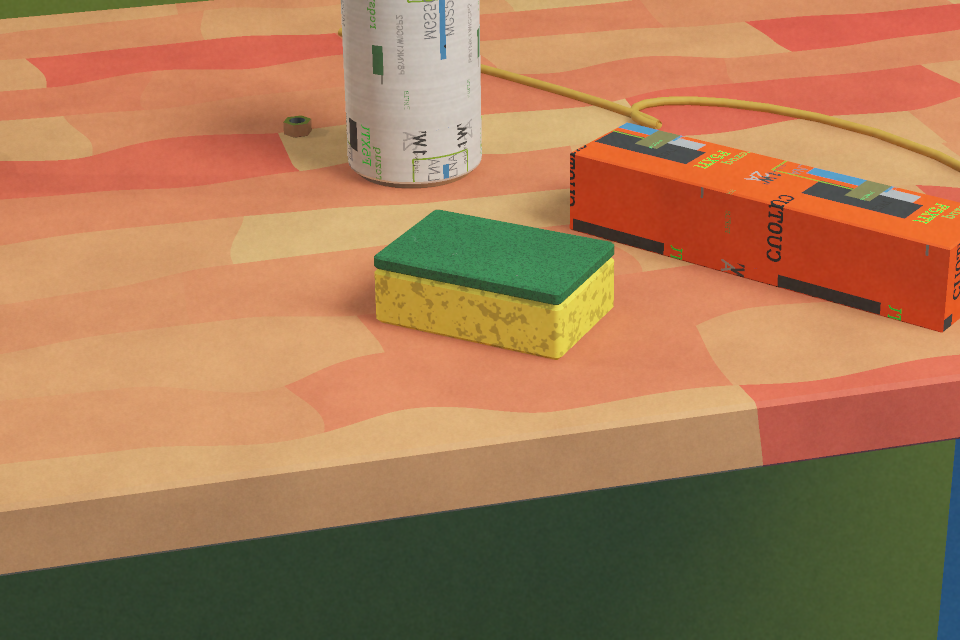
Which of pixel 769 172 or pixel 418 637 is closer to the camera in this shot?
pixel 769 172

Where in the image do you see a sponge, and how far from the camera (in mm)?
(495, 283), 865 mm

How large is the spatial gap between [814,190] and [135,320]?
296 millimetres

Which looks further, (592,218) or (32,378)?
(592,218)

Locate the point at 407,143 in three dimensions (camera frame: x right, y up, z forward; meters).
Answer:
(-0.035, 0.084, 1.020)

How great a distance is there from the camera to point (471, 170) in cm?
104.3

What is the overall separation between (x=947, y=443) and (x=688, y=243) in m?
0.923

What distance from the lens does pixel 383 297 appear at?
89.4 centimetres

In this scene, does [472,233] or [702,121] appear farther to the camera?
[702,121]

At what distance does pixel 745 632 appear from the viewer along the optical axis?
1842mm

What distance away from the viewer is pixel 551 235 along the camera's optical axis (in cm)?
90.4

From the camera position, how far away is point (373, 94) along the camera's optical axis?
3.327 feet

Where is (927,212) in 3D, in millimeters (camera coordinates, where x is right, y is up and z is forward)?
(188, 45, 901)

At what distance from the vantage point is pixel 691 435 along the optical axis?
0.831 m

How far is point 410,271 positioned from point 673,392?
0.122 m

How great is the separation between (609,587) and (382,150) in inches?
32.86

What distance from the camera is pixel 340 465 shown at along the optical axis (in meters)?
0.799

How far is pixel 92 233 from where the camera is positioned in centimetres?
99.2
